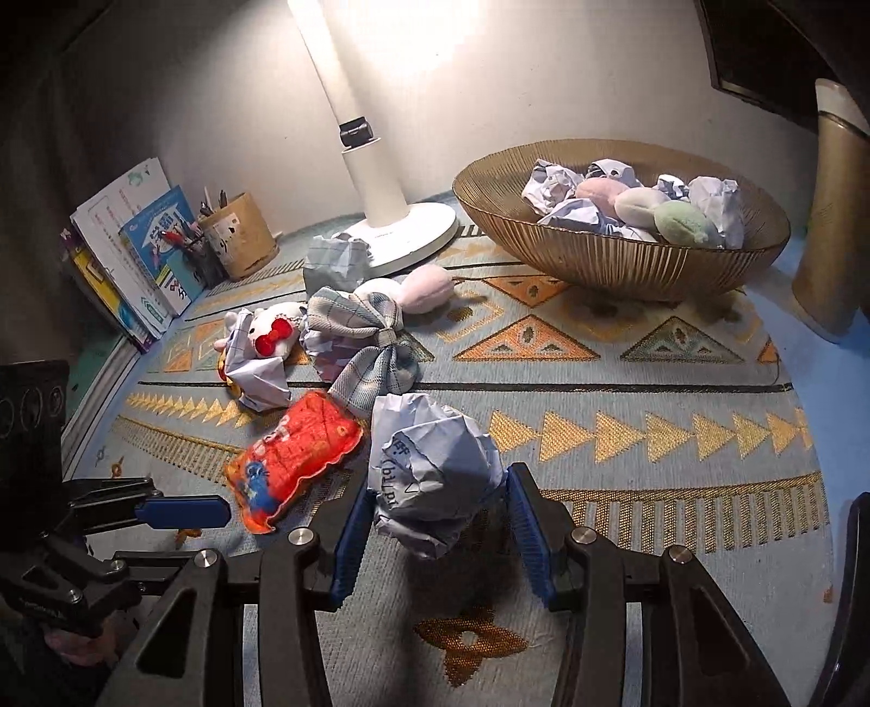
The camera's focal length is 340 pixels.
The distance from the camera to the red bow at column 284, row 328 is 9 inches.
In camera coordinates, the plaid fabric bow at column 370, row 342 has a depth of 7 inches.
Of the ribbed gold bowl at column 625, row 267 and the crumpled paper ball at column 432, row 479, the one in front from the camera's view is the crumpled paper ball.
The patterned blue-and-gold table mat at column 652, row 380 appears at a camera distance of 6 inches.
